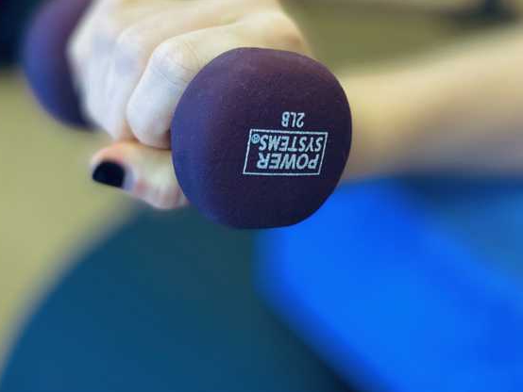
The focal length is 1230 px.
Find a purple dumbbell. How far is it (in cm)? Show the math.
Location: (224, 123)
Opposite edges: (25, 41), (343, 169)
Size in pixels = √((343 - 25)² + (169 - 41)²) = 343 px
True size ≈ 12.5 cm
Depth = focal length · true size / size in pixels = 1230 · 12.5 / 343 = 44.8 cm
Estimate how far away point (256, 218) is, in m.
0.45
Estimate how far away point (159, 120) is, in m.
0.47
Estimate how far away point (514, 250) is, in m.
0.66
